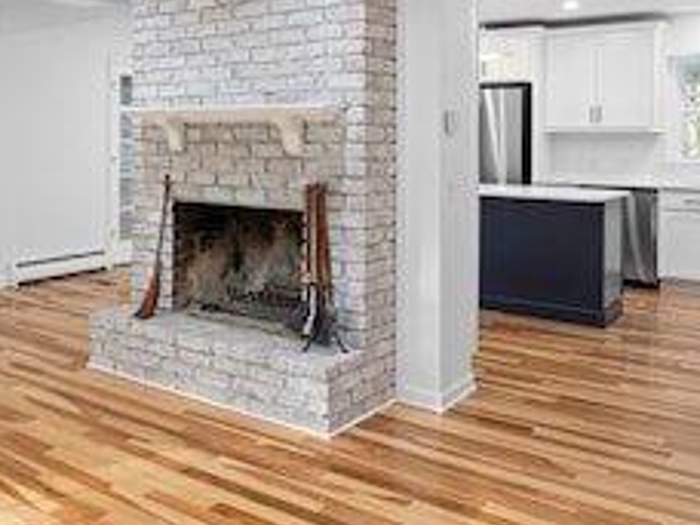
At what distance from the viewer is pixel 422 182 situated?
434 centimetres

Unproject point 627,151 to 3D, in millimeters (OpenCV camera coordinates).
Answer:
(2551, -1134, 8505)

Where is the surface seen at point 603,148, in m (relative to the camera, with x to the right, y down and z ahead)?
(2.37, -1.18, 8.61)

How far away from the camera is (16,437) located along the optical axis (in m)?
3.61

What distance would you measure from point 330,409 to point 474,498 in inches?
30.4

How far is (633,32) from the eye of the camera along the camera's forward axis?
8096 mm

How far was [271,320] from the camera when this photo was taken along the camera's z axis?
460 centimetres

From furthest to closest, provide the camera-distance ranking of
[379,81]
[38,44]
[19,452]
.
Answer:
1. [38,44]
2. [379,81]
3. [19,452]

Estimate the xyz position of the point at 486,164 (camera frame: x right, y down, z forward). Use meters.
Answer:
(1.21, -0.98, 8.09)

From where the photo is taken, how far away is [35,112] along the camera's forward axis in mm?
6913

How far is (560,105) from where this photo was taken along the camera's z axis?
8479 millimetres

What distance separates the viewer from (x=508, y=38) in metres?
8.31

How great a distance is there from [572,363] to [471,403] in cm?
105

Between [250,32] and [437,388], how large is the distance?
210 cm

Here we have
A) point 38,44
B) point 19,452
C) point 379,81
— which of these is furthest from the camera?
point 38,44

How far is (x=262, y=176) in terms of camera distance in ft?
14.5

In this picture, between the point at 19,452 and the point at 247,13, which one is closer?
the point at 19,452

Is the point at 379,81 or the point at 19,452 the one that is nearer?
the point at 19,452

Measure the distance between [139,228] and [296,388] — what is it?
160 cm

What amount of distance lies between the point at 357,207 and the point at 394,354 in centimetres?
85

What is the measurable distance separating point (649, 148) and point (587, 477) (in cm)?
540

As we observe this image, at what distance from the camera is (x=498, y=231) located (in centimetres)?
653

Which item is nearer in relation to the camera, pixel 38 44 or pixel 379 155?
pixel 379 155
